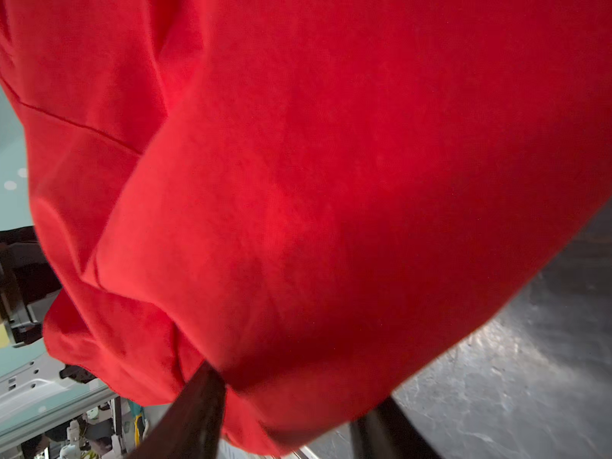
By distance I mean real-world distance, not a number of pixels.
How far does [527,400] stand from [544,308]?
0.136ft

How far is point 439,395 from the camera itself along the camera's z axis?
0.15 m

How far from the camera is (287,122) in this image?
60 millimetres

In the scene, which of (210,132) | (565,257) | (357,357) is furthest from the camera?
(565,257)

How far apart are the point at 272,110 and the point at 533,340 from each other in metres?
0.14

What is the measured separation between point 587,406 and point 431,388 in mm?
58

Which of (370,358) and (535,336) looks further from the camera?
(535,336)

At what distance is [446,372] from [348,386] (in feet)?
0.29

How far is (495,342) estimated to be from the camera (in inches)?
5.06

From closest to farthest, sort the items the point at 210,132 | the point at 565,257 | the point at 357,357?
the point at 210,132 < the point at 357,357 < the point at 565,257

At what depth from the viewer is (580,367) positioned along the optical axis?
0.11 meters

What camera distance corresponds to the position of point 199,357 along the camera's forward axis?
167 mm

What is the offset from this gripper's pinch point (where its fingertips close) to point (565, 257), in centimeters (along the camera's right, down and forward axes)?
(10.8, -3.8, 1.3)

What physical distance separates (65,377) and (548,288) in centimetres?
56.5

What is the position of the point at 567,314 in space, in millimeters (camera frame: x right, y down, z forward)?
(104, 32, 112)

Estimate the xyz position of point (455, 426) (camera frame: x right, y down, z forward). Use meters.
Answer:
(0.077, 0.096, 0.144)

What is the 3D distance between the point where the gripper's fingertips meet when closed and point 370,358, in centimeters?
3.1

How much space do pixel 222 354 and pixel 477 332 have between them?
12.1 centimetres

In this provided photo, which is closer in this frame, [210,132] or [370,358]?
[210,132]

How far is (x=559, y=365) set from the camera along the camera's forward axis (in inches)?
4.57

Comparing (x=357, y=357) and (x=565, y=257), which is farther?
(x=565, y=257)

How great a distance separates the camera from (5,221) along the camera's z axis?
0.53 metres

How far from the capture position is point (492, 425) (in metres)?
0.13

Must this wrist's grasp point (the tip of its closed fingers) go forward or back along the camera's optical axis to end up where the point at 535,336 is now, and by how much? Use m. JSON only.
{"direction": "forward", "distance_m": 0.023}

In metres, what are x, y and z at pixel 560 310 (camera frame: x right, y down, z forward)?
(0.102, 0.030, 0.113)

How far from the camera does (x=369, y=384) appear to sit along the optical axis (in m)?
0.08
